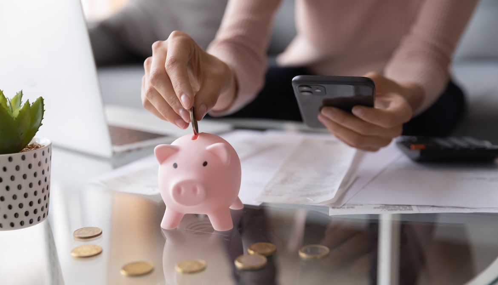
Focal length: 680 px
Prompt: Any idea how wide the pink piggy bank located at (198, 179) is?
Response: About 65 millimetres.

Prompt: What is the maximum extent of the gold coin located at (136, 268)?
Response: About 25 millimetres.

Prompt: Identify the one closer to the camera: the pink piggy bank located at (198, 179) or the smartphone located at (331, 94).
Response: The pink piggy bank.

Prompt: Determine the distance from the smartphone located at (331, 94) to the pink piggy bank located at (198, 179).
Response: About 176 millimetres.

